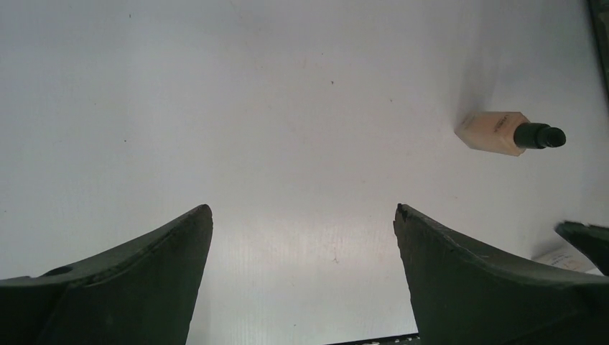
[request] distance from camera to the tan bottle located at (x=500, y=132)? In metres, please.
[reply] around 0.292 m
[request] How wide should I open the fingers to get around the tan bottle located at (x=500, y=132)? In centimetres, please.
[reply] around 4.0 cm
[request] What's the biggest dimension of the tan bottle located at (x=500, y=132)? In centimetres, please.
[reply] around 10.2 cm
